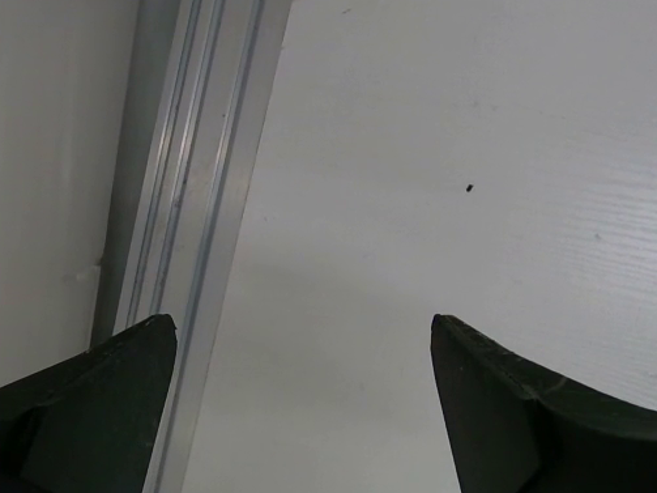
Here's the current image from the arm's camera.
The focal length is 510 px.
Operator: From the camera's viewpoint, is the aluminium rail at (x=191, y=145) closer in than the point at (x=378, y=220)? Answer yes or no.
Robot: No.
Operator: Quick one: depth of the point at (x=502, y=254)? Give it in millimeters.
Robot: 286 mm.
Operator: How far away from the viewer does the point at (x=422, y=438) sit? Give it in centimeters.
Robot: 29.5 cm.
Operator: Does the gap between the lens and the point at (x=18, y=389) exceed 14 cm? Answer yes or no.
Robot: No.
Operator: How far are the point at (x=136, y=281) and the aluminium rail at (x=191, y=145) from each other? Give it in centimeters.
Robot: 11.4 cm.
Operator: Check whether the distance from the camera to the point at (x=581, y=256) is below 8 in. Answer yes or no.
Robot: No.
